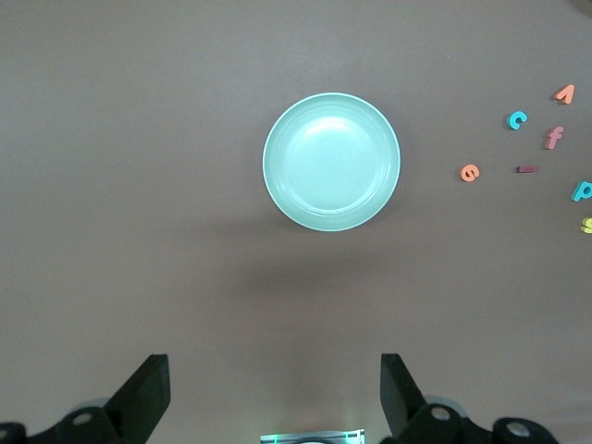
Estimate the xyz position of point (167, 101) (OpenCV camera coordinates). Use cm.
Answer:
(-18.9, -18.1, 51.6)

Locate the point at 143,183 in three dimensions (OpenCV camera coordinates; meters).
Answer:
(-0.237, -0.065, 0.545)

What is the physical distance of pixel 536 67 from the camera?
1.657ft

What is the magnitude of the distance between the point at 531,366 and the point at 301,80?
2.041 ft

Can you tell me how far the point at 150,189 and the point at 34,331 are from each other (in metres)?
0.332

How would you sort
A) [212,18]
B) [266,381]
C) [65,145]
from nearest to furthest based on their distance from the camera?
[212,18] < [65,145] < [266,381]

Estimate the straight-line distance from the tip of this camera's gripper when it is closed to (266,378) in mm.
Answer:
512

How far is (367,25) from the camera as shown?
49.2 centimetres

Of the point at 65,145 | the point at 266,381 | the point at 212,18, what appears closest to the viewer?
the point at 212,18

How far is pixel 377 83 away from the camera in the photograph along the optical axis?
1.675ft

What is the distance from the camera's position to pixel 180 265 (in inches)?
22.74

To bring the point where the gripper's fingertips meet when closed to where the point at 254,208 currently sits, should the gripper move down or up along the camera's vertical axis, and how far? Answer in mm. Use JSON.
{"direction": "up", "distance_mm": 89}

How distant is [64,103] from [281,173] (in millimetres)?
332

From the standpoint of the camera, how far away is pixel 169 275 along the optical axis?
0.582m

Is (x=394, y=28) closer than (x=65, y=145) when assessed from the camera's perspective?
Yes

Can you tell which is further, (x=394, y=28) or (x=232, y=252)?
(x=232, y=252)

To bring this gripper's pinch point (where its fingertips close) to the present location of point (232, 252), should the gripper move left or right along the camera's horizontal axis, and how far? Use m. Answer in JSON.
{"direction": "left", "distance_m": 0.095}

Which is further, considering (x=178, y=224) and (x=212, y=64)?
(x=178, y=224)

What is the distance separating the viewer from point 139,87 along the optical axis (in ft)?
1.676

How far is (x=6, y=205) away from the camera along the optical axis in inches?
21.78

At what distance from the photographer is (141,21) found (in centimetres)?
49.0

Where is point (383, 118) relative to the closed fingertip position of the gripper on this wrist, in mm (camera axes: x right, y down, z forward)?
(127, -210, 329)

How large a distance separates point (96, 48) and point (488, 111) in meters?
0.568

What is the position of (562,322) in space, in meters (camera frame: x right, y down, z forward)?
(0.449, 0.164, 0.604)

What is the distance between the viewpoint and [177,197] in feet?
1.806

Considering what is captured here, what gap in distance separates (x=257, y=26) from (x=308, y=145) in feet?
0.580

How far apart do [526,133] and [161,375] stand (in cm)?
58.5
